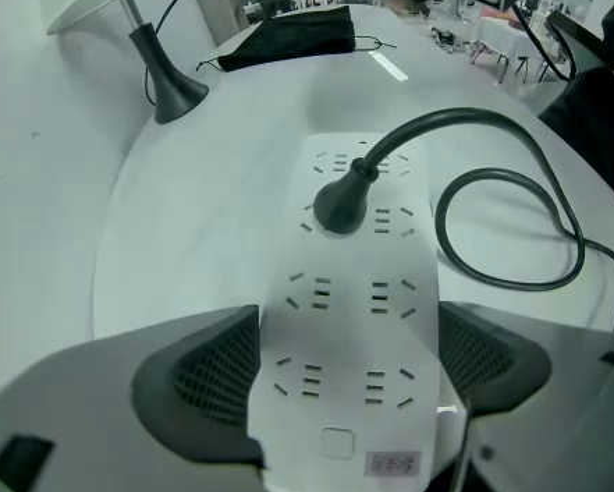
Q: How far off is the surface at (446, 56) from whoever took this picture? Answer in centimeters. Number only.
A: 20.2
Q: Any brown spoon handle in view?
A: No
